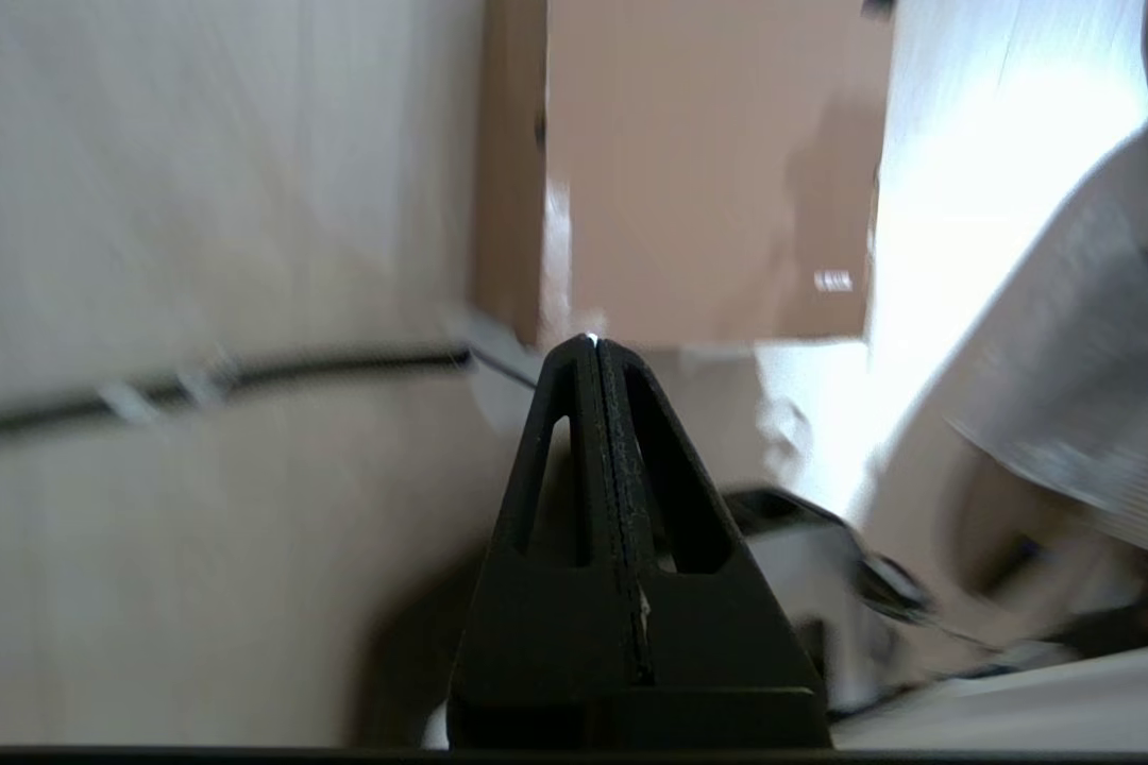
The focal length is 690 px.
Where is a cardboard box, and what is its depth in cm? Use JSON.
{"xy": [682, 113], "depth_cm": 54.4}
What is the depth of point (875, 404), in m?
0.94
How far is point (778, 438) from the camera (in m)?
0.88
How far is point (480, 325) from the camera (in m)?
0.66
